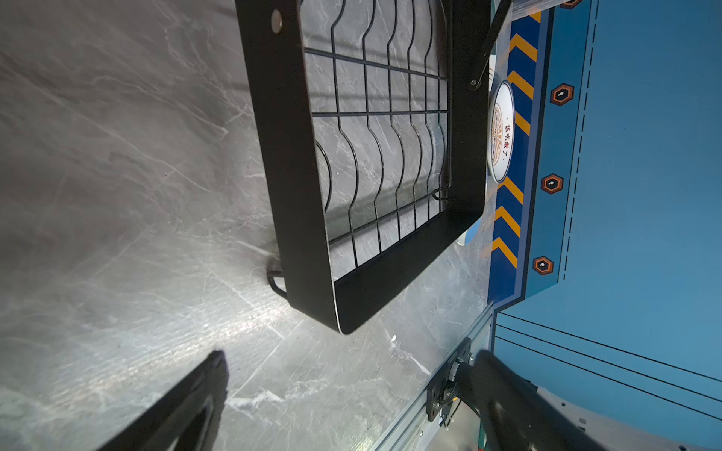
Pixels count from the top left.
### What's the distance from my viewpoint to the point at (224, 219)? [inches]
6.4 inches

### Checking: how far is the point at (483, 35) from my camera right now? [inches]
11.4 inches

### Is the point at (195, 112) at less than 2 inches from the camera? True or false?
False

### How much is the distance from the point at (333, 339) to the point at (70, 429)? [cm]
17.5 centimeters

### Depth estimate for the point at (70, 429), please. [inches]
4.8 inches

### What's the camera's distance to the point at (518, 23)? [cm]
63.9 centimeters

